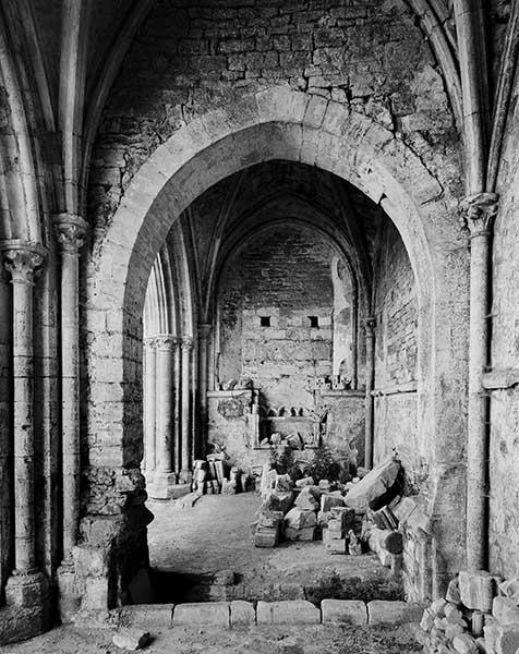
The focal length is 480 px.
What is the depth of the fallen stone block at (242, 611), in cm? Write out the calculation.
Edges: (229, 613), (255, 613)
Real span ≈ 21.2 cm
Apparent span = 255 - 229 = 26 px
Depth = focal length × real span / apparent span = 480 × 21.2 / 26 = 391.4 cm
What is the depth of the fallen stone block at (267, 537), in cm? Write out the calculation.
Edges: (253, 537), (278, 537)
Real span ≈ 32.2 cm
Apparent span = 278 - 253 = 25 px
Depth = focal length × real span / apparent span = 480 × 32.2 / 25 = 618.2 cm
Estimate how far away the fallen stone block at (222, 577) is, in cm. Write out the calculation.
Edges: (213, 578), (235, 578)
Real span ≈ 22.5 cm
Apparent span = 235 - 213 = 22 px
Depth = focal length × real span / apparent span = 480 × 22.5 / 22 = 490.9 cm
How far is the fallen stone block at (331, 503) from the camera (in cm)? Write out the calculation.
Edges: (320, 502), (344, 502)
Real span ≈ 33.4 cm
Apparent span = 344 - 320 = 24 px
Depth = focal length × real span / apparent span = 480 × 33.4 / 24 = 668.0 cm
